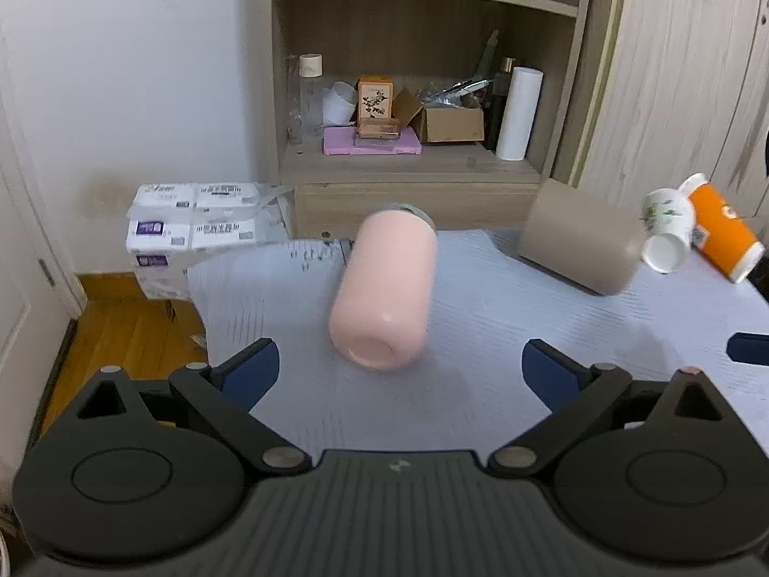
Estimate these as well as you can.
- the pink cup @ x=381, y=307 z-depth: 9.0 in
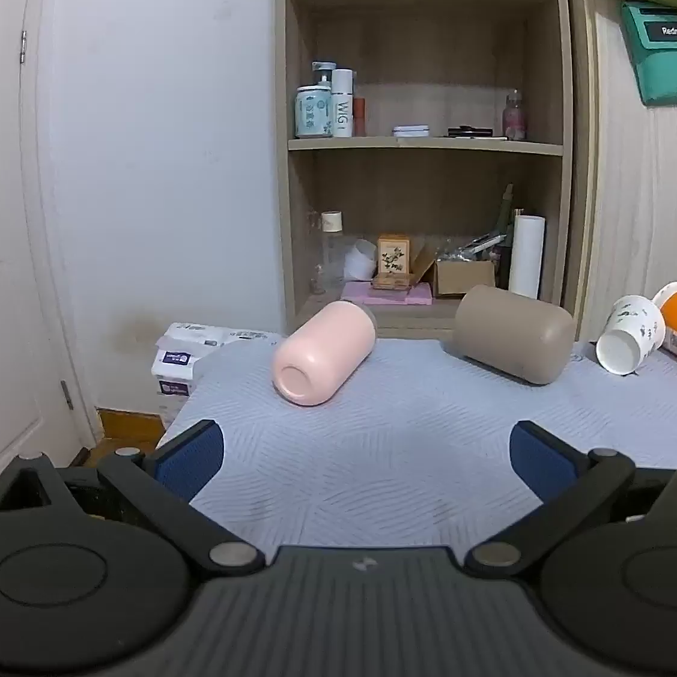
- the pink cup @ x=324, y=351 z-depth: 14.4 in
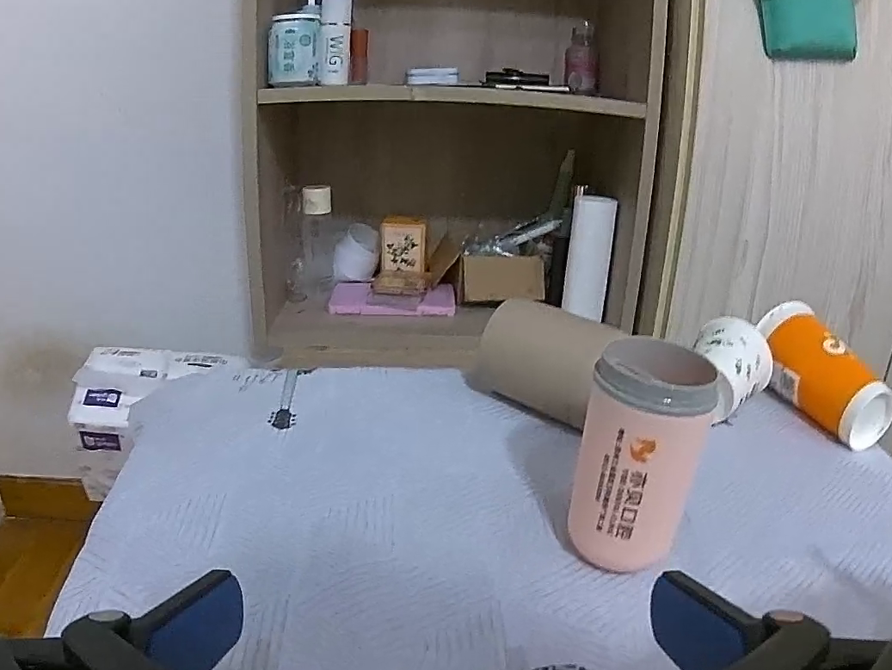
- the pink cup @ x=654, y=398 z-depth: 10.8 in
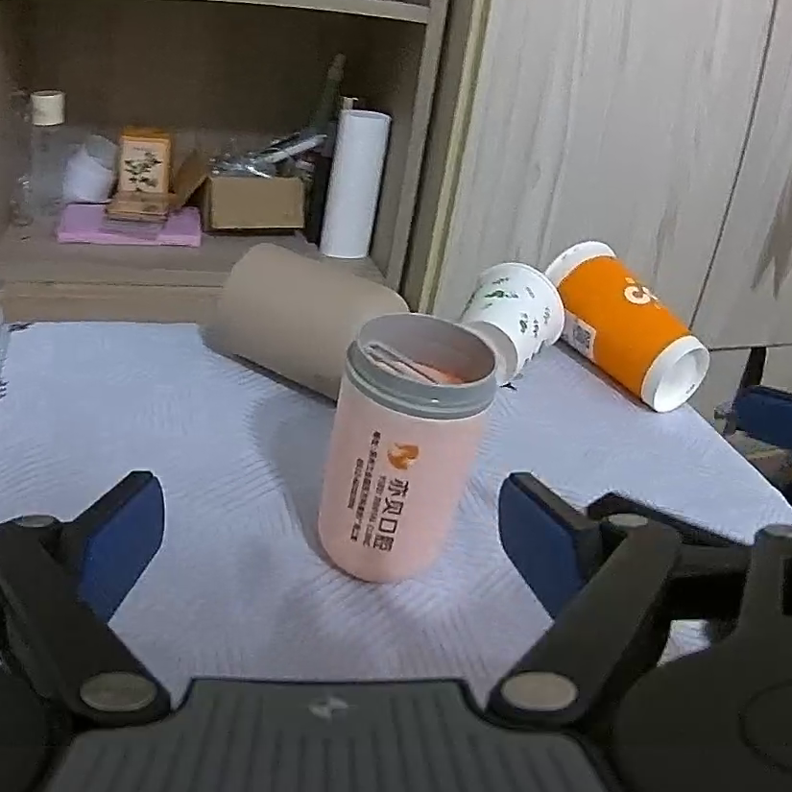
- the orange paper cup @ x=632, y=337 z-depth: 19.5 in
